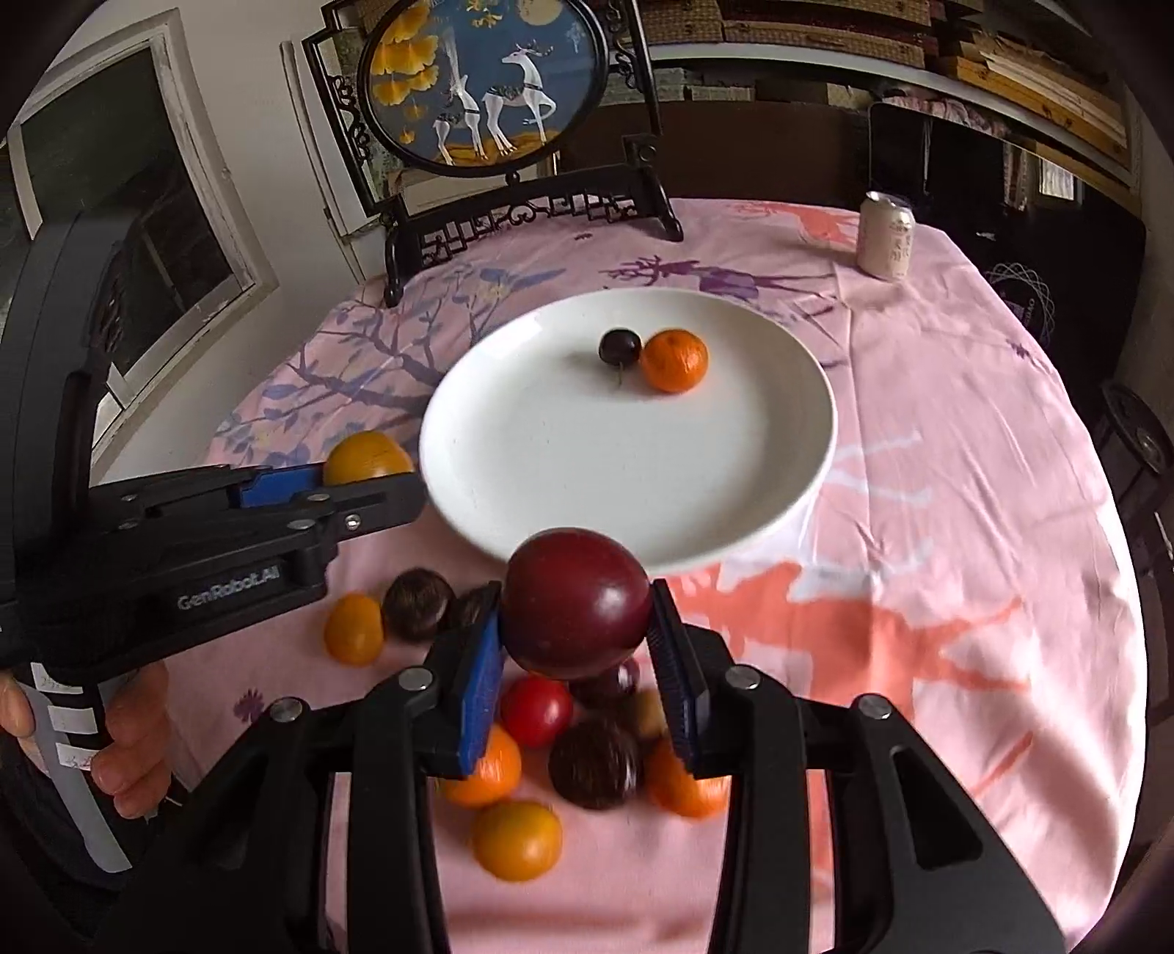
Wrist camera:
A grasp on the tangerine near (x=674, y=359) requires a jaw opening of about 4 centimeters.
